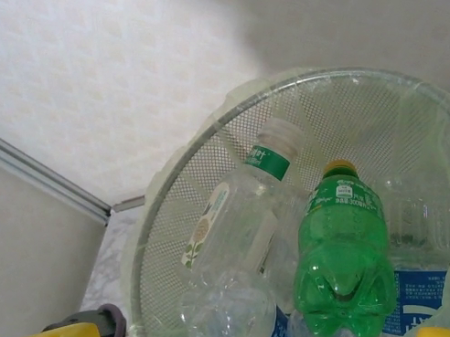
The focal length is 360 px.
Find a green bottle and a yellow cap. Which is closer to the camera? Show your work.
Green bottle: pixel (345, 282), depth ≈ 19.6 cm
Yellow cap: pixel (337, 163), depth ≈ 31.4 cm
Compare the depths: 19.6 < 31.4
Closer to the camera: green bottle
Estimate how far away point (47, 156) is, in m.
0.78
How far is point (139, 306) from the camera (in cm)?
27.3
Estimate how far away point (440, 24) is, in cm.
45.2
